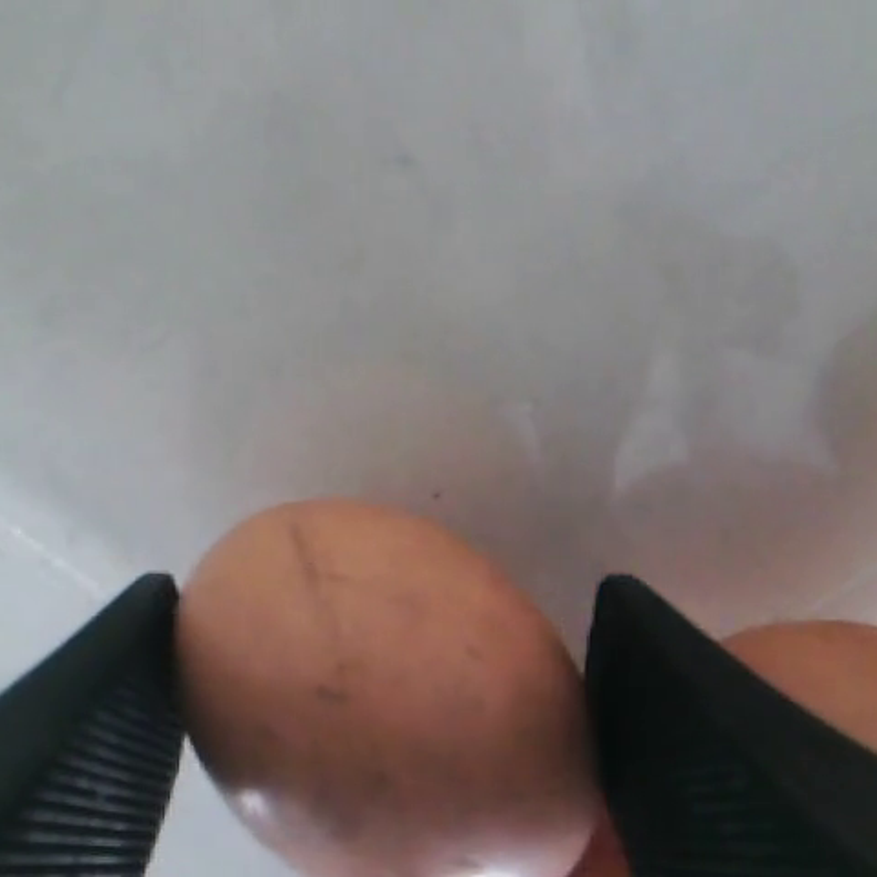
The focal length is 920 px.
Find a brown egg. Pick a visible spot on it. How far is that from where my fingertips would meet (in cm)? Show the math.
Where the fingertips would meet: at (395, 659), depth ≈ 12.0 cm
Brown egg: at (384, 702), depth ≈ 10.1 cm
Forward = object depth - fingertip depth = 10.1 - 12.0 = -1.9 cm
Right of the fingertips ≈ -0.1 cm
Down from the fingertips ≈ -0.1 cm
Straight-line distance = √(forward² + right² + down²) = √((-1.9)² + (-0.1)² + (-0.1)²) = 1.9 cm
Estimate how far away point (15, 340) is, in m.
0.124
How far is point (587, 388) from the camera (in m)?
0.128
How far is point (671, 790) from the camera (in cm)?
9.5
